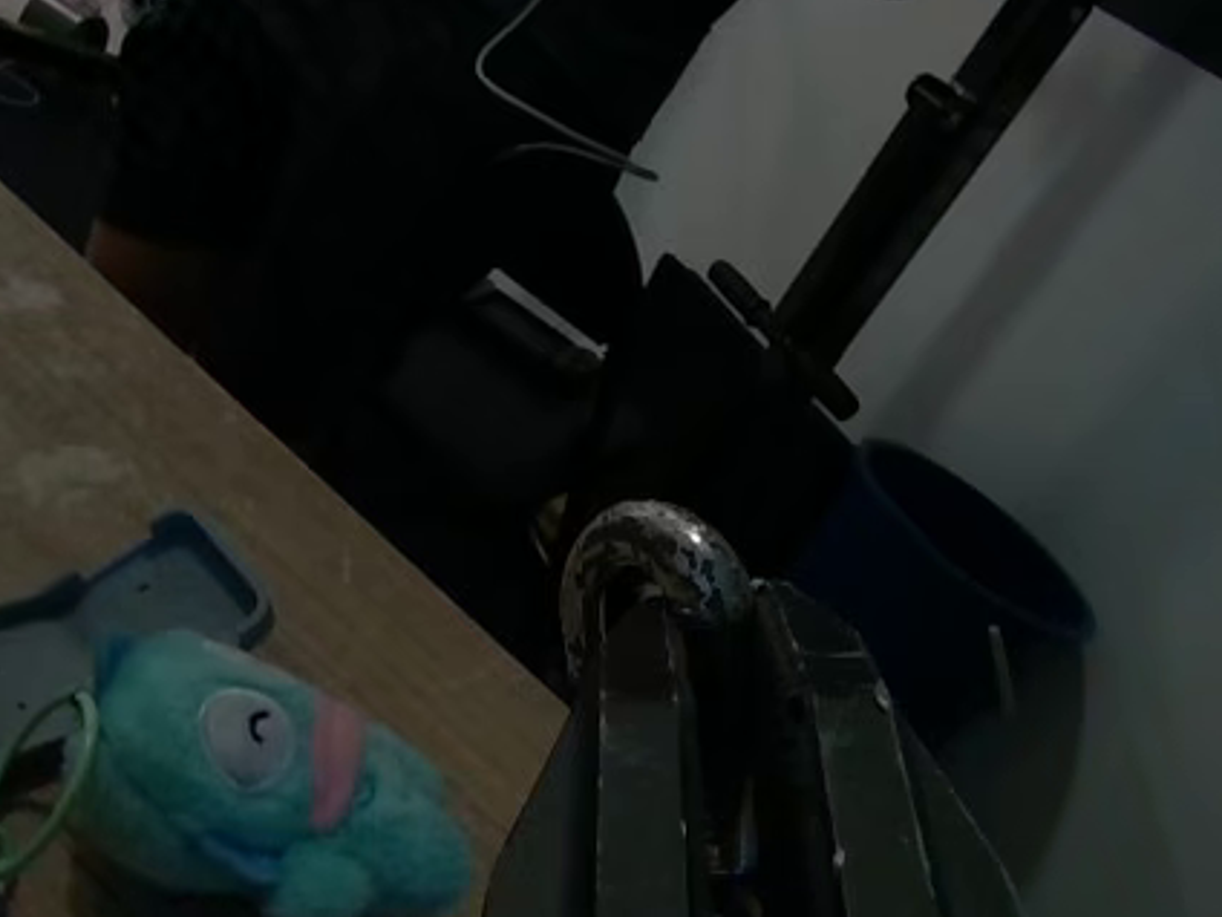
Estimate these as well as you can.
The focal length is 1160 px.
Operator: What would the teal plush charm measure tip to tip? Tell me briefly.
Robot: close to 8.9 centimetres
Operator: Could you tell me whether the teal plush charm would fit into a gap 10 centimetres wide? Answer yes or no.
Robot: yes
